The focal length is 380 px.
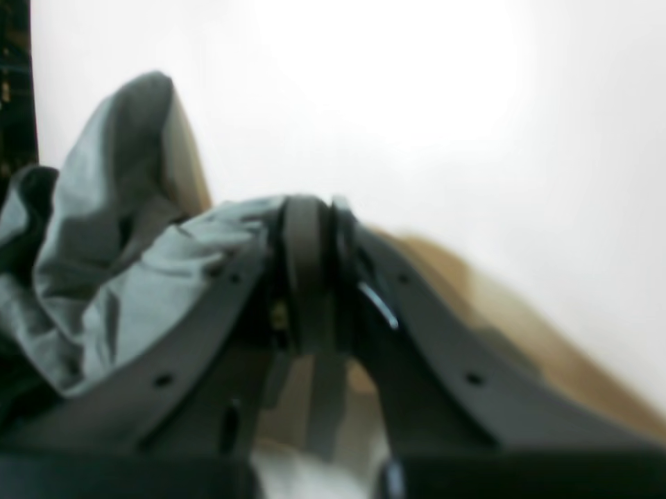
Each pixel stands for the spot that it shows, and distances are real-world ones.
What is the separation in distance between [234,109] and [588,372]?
159 mm

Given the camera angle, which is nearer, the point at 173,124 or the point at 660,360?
the point at 660,360

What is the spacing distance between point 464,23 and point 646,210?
2.40 inches

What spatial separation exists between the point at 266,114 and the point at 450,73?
0.080 m

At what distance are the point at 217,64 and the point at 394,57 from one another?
0.102 meters

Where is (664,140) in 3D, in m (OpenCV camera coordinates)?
(0.063, -0.021, 0.073)

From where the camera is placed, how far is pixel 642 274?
77mm

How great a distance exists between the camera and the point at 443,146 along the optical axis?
10.3 centimetres

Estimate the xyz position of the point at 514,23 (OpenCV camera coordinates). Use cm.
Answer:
(4.2, -5.3, 8.9)

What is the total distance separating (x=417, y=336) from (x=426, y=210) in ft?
0.167

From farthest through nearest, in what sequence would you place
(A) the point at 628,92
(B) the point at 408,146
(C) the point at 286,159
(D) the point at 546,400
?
(C) the point at 286,159, (B) the point at 408,146, (A) the point at 628,92, (D) the point at 546,400

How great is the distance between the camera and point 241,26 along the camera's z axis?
16.3 cm

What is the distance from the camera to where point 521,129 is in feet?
0.293

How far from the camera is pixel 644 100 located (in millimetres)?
74

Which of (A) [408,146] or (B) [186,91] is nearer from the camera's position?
(A) [408,146]

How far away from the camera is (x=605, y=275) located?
0.267 ft

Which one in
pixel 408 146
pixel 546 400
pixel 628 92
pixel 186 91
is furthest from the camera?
pixel 186 91

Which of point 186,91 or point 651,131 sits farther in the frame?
point 186,91

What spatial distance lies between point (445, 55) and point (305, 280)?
6.9cm

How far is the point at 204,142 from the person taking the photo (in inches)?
7.40

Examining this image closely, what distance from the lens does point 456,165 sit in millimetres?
101

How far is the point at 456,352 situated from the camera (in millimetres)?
63

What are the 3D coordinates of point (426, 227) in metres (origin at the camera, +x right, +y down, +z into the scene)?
(0.026, -0.006, 0.109)
